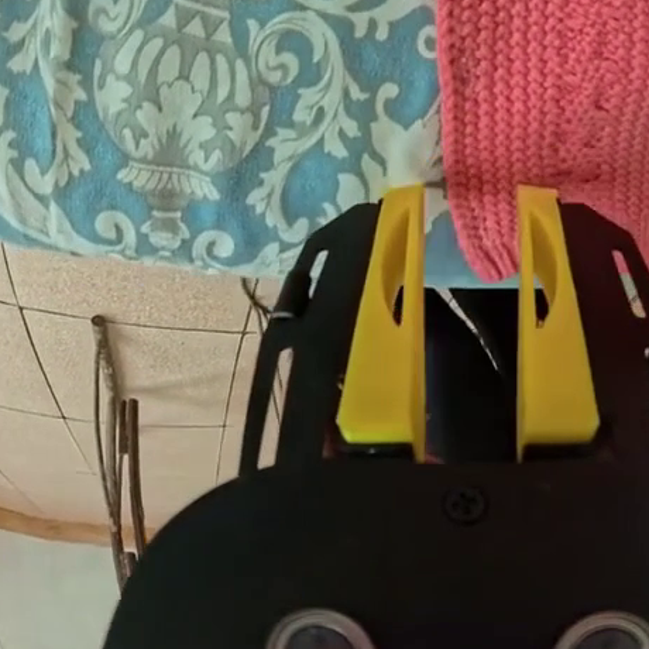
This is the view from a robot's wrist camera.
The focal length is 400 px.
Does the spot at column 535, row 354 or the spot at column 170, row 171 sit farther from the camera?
That would be the spot at column 170, row 171.

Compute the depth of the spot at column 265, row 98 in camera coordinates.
That's 145 millimetres.

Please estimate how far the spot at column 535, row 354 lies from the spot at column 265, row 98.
Close to 139 millimetres.

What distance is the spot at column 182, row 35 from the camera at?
It's 120 millimetres away.

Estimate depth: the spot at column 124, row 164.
About 155 millimetres from the camera.

